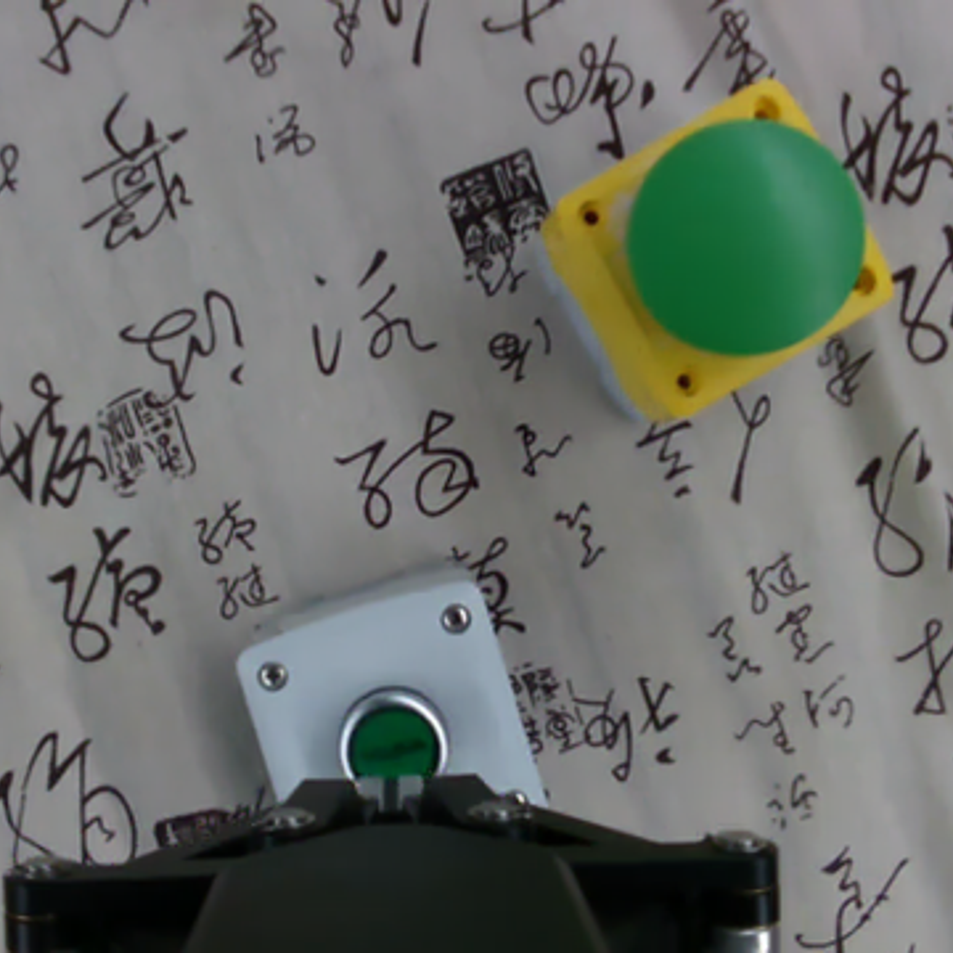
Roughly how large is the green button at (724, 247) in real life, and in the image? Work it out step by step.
Physical size ≈ 5.9 cm
Endpoints: (638, 291), (851, 184)
Apparent size = √((851 − 638)² + (291 − 184)²) = 238 px
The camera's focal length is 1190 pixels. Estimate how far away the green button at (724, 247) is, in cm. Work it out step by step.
Depth = focal length × physical size / apparent size = 1190 × 5.9 / 238 = 29.5 cm
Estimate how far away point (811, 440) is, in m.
0.39
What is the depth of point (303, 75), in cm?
38.4
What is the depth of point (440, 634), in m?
0.32
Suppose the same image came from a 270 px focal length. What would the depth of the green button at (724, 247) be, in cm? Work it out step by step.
Depth = focal length × physical size / apparent size = 270 × 5.9 / 238 = 6.7 cm
